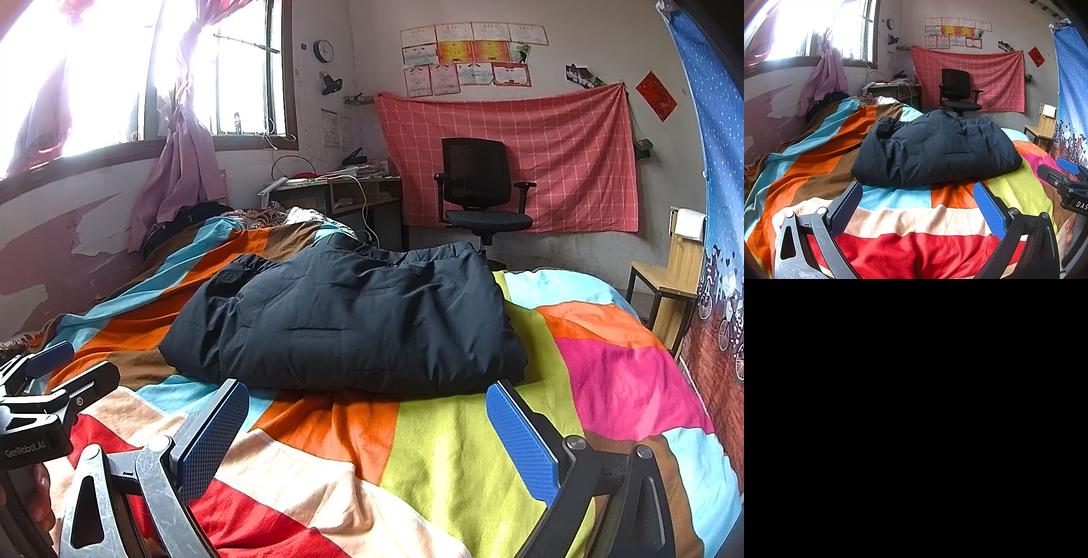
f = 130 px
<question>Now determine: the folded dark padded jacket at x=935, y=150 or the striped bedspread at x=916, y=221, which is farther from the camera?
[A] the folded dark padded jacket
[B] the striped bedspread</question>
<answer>A</answer>
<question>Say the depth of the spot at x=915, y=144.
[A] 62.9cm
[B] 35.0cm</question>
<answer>B</answer>
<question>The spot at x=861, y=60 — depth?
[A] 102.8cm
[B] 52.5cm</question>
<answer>A</answer>
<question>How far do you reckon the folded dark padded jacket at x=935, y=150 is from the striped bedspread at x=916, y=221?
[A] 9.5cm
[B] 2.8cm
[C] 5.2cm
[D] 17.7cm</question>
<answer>D</answer>
